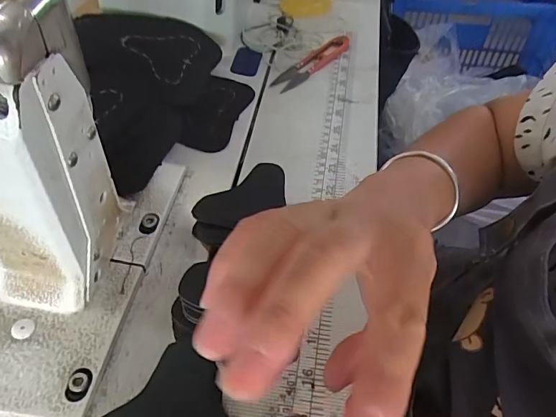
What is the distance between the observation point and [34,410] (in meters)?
0.23

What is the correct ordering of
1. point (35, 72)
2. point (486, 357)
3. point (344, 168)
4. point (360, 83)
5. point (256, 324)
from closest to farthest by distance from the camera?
point (256, 324)
point (35, 72)
point (486, 357)
point (344, 168)
point (360, 83)

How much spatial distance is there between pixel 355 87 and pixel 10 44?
351 mm

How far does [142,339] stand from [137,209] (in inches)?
3.76

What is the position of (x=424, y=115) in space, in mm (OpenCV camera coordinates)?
(186, -118, 523)

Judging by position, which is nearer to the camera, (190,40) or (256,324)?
(256,324)

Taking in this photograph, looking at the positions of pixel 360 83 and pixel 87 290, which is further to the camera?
pixel 360 83

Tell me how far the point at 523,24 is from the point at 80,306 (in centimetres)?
130.0

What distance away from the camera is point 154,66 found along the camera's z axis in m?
0.36

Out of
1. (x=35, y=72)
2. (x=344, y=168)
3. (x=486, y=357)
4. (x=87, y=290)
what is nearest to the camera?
(x=35, y=72)

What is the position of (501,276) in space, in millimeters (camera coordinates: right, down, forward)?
(150, 45, 274)

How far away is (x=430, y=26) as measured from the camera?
3.693ft

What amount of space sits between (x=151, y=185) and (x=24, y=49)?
17.0 cm

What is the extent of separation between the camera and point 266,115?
1.338 feet

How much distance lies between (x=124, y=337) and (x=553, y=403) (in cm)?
24.6

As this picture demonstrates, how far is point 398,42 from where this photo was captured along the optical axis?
590 mm

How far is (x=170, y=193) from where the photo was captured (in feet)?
1.06

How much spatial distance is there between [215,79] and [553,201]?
1.035ft

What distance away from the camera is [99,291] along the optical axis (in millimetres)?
269

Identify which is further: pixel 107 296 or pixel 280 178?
pixel 280 178

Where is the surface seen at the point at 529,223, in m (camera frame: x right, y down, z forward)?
(0.151, 0.009, 0.245)

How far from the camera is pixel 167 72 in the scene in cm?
35.7

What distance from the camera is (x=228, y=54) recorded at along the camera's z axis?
482mm
